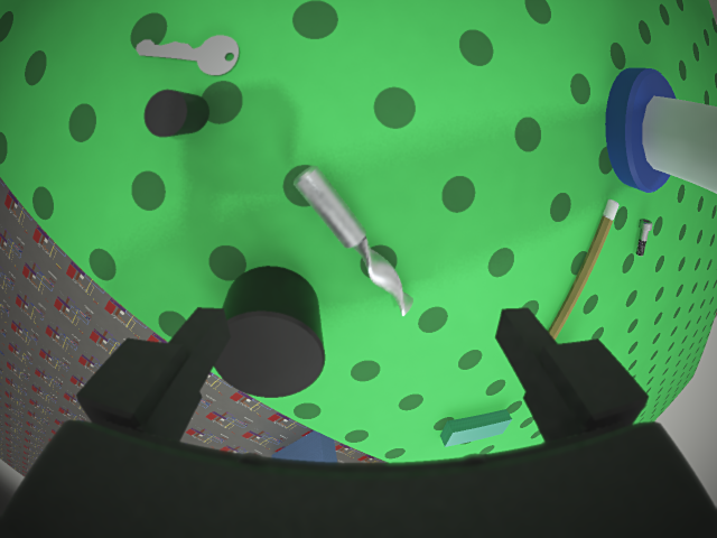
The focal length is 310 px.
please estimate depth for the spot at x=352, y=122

5.0 in

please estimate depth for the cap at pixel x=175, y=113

3.4 in

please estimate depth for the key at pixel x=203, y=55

3.9 in

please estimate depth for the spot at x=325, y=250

5.9 in

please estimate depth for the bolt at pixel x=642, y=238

7.2 in

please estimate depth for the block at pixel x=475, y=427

9.1 in

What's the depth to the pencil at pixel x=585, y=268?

7.2 in

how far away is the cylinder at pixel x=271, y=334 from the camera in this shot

4.6 in

